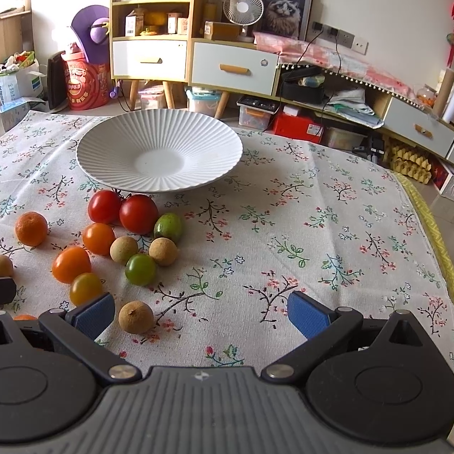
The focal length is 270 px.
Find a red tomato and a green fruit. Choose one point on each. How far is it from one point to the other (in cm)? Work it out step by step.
Red tomato: pixel (138, 213), depth ~ 24.7 cm
Green fruit: pixel (167, 226), depth ~ 24.1 cm
Gap across the image ~ 3.2 cm
Depth gap = 24.7 - 24.1 = 0.6 cm
Distance = sqrt(gap across the image**2 + depth gap**2) = sqrt(3.2**2 + 0.6**2) = 3.3 cm
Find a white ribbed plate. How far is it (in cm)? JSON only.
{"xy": [149, 150], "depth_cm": 35.6}
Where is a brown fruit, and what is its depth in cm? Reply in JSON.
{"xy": [135, 315], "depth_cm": 18.1}
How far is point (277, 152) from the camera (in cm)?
39.0
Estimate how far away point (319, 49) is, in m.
0.86
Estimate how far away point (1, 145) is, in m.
0.38
